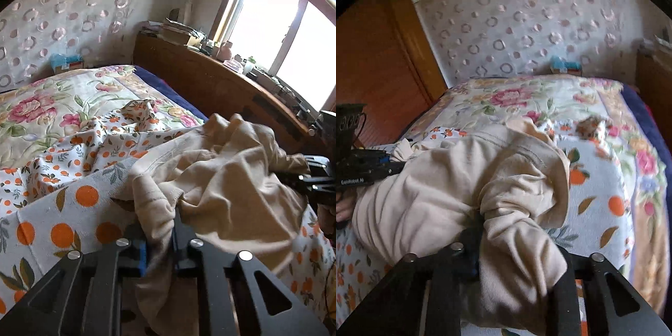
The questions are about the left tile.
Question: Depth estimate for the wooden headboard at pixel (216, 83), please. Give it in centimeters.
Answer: It's about 116.3 centimeters away.

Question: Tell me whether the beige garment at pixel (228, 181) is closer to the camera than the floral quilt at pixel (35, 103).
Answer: yes

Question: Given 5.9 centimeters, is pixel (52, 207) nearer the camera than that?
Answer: no

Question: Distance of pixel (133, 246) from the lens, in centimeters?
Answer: Estimated at 7.5 centimeters.

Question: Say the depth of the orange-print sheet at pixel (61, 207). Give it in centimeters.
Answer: Roughly 11.0 centimeters from the viewpoint.

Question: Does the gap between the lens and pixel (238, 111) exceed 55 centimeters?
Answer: yes

